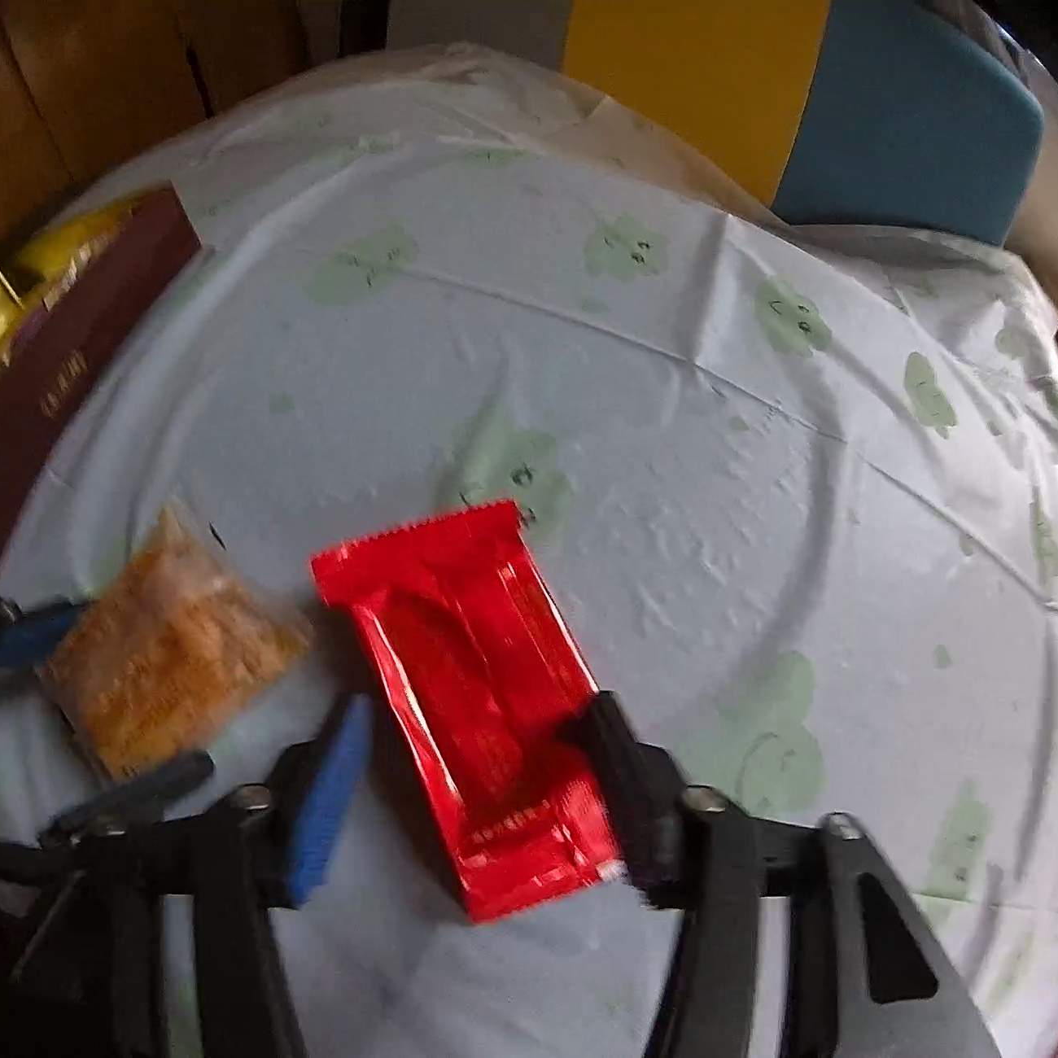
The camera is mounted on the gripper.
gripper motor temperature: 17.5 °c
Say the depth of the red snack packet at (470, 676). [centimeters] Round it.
Around 12 cm
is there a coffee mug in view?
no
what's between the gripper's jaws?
a shiny red packet
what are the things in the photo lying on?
a white tablecloth with green cartoon shapes
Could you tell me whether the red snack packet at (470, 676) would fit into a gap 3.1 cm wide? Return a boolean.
False
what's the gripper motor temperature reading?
the gripper motor is at 17.5 °c.
